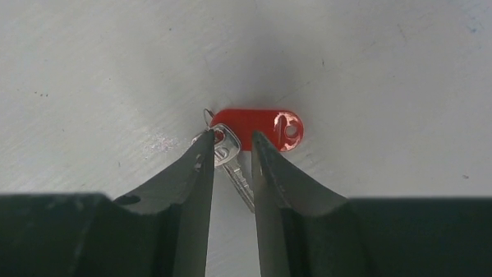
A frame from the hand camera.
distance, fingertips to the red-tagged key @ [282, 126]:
3 cm
